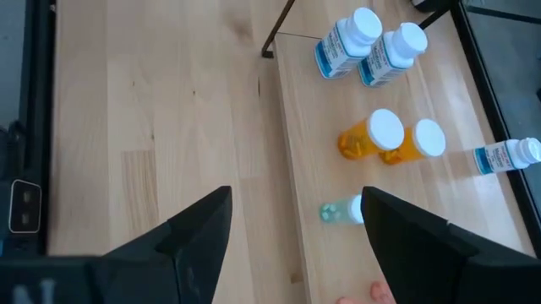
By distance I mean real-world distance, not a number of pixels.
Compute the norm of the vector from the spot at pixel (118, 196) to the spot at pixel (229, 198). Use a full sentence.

The distance from the spot at pixel (118, 196) to the spot at pixel (229, 198) is 9.5 inches.

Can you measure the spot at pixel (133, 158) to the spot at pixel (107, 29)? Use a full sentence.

distance from the spot at pixel (133, 158) to the spot at pixel (107, 29) is roughly 6.4 inches

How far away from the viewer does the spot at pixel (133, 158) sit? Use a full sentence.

The depth at the spot at pixel (133, 158) is 11.8 inches.

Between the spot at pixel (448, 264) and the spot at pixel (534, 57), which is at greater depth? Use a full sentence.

When the spot at pixel (448, 264) and the spot at pixel (534, 57) are compared by camera distance, the farther is the spot at pixel (534, 57).

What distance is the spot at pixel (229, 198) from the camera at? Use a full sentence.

The z-distance from the camera to the spot at pixel (229, 198) is 3.8 inches.

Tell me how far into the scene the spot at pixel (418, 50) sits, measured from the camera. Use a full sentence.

The distance from the camera to the spot at pixel (418, 50) is 12.5 inches.

